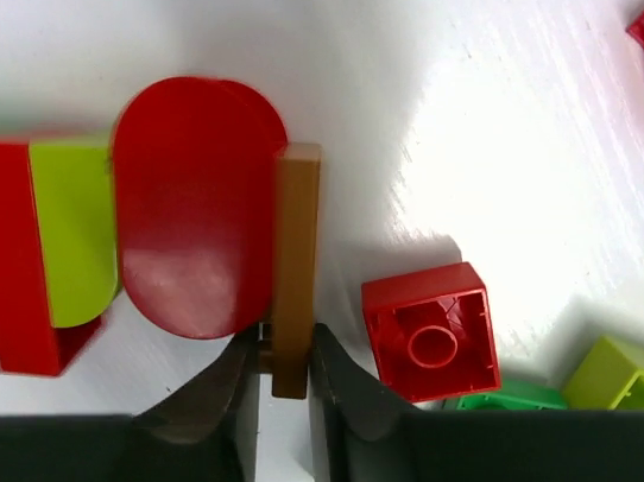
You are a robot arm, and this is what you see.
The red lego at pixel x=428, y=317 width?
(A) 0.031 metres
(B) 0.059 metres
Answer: A
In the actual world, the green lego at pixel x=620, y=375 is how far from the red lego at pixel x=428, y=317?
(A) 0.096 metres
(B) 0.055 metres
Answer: B
